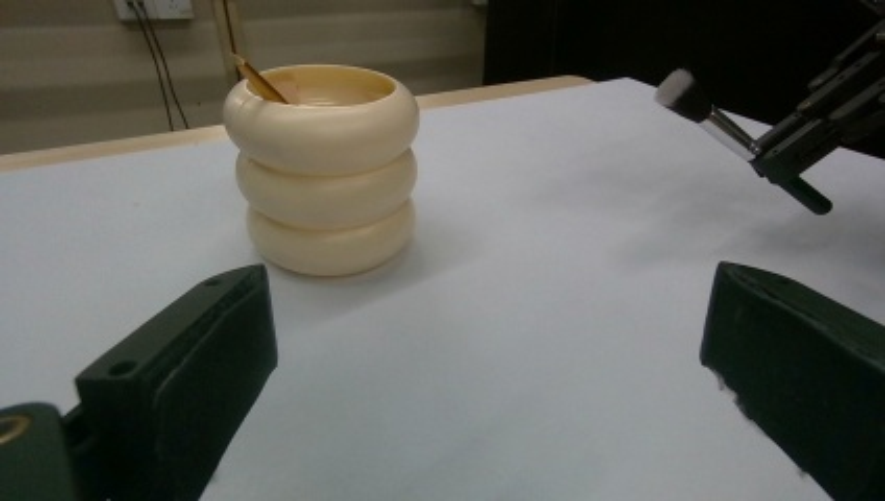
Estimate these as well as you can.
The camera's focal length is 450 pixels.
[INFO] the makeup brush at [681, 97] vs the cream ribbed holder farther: The makeup brush.
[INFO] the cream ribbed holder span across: 3.8 in.
